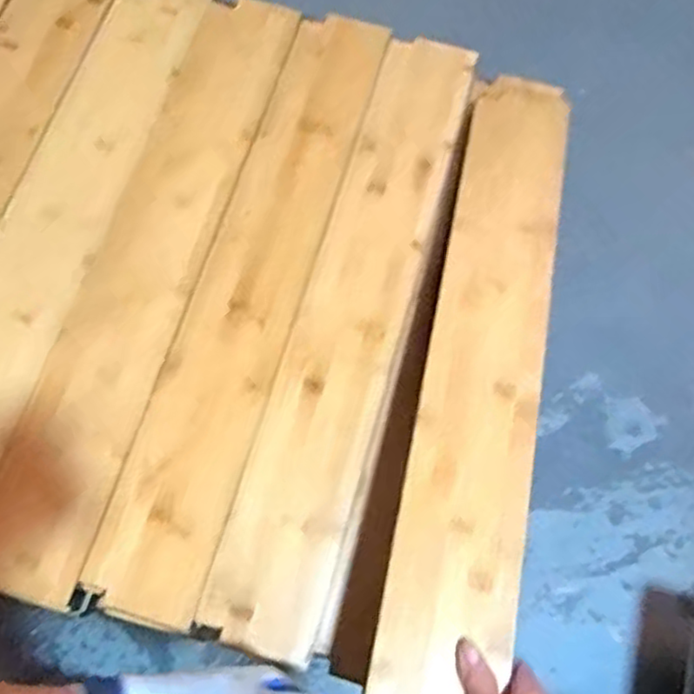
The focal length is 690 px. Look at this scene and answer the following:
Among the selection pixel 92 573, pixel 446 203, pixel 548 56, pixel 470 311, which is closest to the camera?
pixel 92 573

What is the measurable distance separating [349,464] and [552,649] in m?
0.865

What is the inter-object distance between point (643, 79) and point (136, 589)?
5.887 ft

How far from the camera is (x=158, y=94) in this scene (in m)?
0.836

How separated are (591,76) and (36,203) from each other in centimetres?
163.9

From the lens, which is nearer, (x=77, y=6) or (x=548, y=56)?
(x=77, y=6)

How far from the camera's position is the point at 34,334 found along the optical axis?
731mm

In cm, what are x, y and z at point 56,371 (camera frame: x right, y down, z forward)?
(-30.4, 2.6, 72.1)

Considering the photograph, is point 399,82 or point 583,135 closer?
point 399,82

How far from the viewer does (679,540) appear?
1.418m

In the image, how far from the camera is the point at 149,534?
67.0 centimetres

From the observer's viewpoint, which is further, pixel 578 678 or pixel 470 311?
pixel 578 678

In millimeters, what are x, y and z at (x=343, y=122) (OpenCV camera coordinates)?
(-4, -272, 834)

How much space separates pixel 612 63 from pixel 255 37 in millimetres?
1374

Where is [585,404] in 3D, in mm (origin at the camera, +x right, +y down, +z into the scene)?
(516, 125, 1491)

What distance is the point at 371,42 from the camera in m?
0.881

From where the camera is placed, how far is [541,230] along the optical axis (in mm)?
773

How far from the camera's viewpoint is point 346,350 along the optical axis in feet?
2.425

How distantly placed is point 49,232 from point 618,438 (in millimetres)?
1188

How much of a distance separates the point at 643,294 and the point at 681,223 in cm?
21.2

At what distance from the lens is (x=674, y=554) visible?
1.410 metres

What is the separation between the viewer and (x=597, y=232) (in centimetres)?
176.3

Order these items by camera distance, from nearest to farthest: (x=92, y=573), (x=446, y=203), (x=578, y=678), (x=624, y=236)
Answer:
(x=92, y=573)
(x=446, y=203)
(x=578, y=678)
(x=624, y=236)
